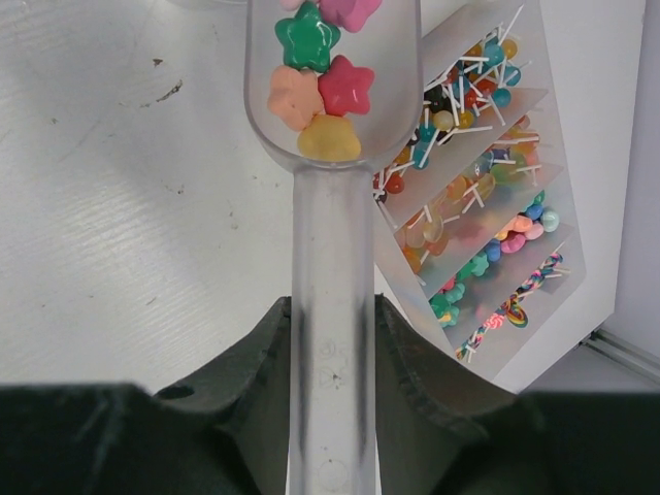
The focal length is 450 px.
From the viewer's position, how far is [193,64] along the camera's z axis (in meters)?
0.247

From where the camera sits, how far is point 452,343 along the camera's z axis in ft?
1.259

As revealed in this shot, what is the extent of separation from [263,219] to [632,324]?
1.947 ft

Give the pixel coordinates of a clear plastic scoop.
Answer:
[333,237]

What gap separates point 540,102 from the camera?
1.093 feet

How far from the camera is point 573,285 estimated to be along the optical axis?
0.446 m

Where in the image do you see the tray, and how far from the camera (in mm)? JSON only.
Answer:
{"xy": [493, 222], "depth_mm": 362}

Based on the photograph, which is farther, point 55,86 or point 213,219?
point 213,219

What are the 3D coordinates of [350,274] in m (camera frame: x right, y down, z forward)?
(0.006, 0.008, 0.126)

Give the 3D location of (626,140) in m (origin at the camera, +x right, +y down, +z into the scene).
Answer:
(0.343, -0.123, 0.505)

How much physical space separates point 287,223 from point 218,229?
49mm

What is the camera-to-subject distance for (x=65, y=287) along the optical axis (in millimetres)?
252

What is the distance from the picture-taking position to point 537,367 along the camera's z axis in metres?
0.583

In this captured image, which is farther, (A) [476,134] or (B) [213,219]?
(A) [476,134]

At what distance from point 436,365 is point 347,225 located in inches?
2.08

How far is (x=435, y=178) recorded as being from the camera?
0.312 m

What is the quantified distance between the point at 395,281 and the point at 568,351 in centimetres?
44.4

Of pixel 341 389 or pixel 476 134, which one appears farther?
pixel 476 134

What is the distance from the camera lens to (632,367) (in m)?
0.629
